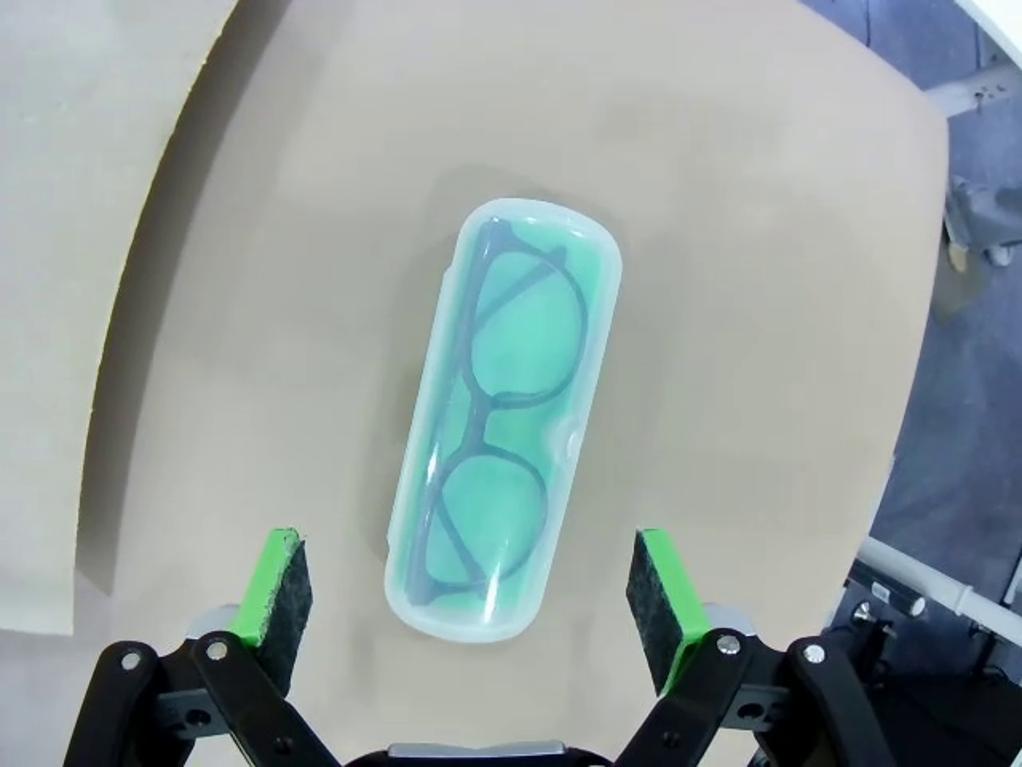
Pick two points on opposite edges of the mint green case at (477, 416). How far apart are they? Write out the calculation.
Real size ≈ 6.5 cm
Opposite edges: (416, 402), (582, 441)
Size in the image = sqrt((582 - 416)^2 + (441 - 402)^2) = 171 px
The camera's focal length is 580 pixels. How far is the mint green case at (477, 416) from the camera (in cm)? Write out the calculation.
Distance from the camera = focal length * real size / size in the image = 580 * 6.5 / 171 = 22.0 cm
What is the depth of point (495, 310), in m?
0.200
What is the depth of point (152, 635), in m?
0.215
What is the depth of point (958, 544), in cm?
137.4
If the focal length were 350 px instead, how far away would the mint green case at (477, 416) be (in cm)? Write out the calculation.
Distance from the camera = focal length * real size / size in the image = 350 * 6.5 / 171 = 13.3 cm
